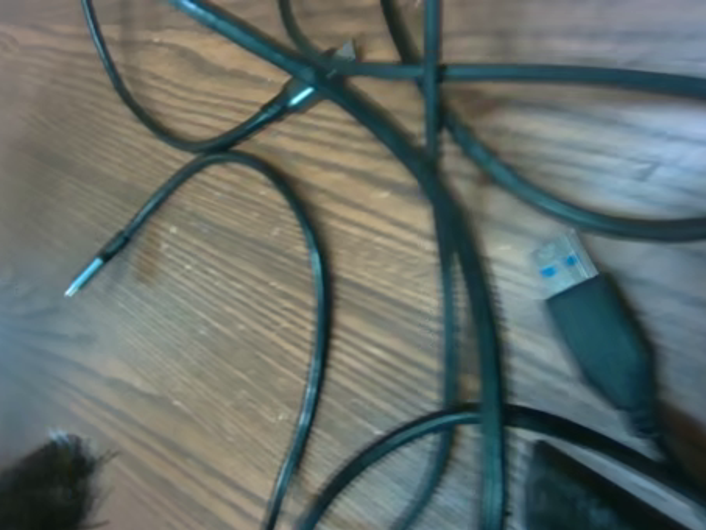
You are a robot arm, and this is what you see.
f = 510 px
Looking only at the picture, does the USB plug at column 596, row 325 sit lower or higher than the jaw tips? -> Higher.
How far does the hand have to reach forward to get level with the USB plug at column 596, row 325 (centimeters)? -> 2.9 centimeters.
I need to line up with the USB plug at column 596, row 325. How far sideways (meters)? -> Right by 0.065 meters.
